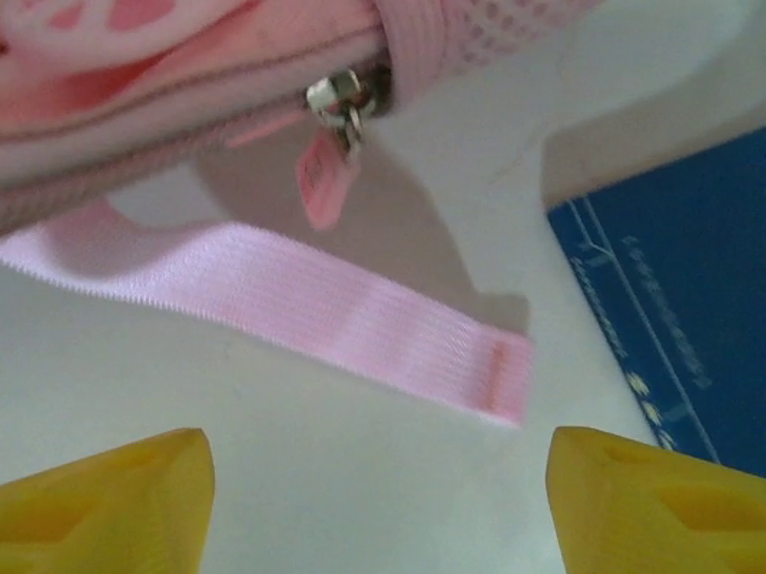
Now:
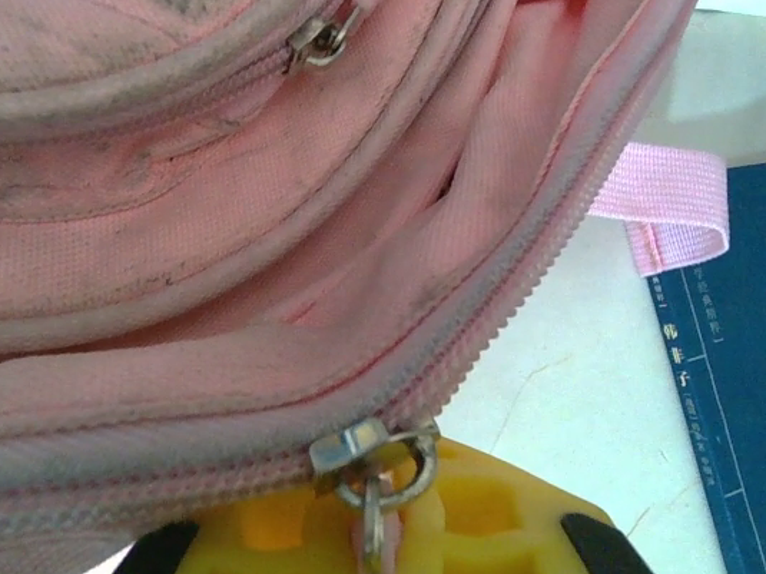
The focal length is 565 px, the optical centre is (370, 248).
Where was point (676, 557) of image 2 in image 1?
out of view
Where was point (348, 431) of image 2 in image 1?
moved
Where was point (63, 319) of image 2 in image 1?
out of view
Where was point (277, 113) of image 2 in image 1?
out of view
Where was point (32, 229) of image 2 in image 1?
out of view
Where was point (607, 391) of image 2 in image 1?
hidden
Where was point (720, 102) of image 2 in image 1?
[654, 81]
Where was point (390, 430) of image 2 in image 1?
moved
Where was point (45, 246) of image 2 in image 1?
out of view
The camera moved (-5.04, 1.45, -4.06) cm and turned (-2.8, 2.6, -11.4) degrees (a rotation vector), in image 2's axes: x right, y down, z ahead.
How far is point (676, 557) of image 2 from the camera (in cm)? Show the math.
Same point in image 1: out of view, so can't triangulate
Estimated depth: about 19.9 cm
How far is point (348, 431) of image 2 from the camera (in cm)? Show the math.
Same point in image 1: it moved, so can't triangulate
Estimated depth: about 6.6 cm
